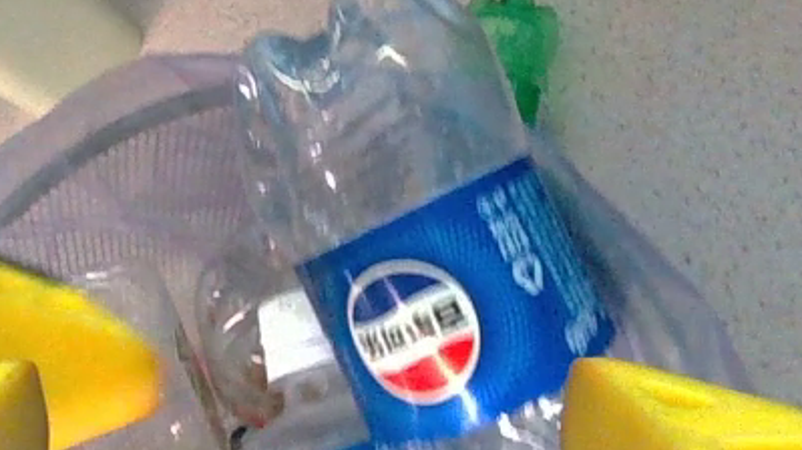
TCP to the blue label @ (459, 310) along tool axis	0.04 m
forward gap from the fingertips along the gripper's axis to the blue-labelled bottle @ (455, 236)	0.05 m
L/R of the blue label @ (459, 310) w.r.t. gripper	Right
